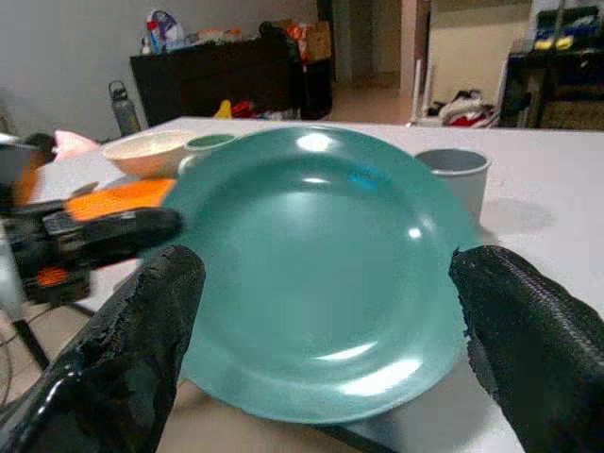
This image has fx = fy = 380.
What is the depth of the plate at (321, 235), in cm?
25.9
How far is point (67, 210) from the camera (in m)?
0.239
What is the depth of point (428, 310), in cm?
23.5
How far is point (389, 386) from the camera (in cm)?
21.2
